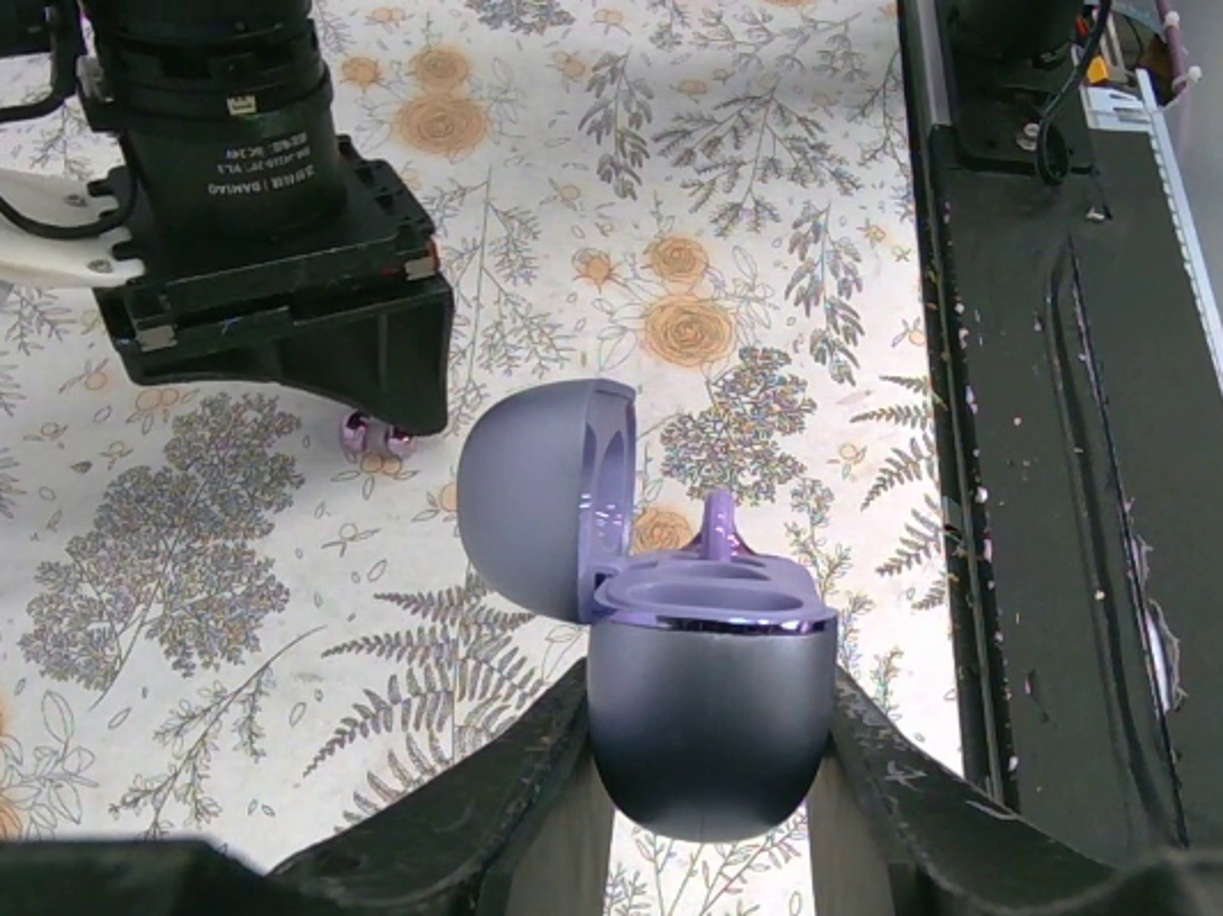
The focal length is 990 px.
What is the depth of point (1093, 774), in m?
0.359
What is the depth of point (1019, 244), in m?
0.477
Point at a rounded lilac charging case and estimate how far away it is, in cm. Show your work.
Location: (710, 648)
Opposite edges: (535, 389), (788, 815)
Size in pixels = √((788 − 535)² + (815 − 389)²) = 495 px
Real size ≈ 5.4 cm
Depth = focal length × real size / size in pixels = 990 × 5.4 / 495 = 10.8 cm
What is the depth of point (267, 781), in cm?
33.2
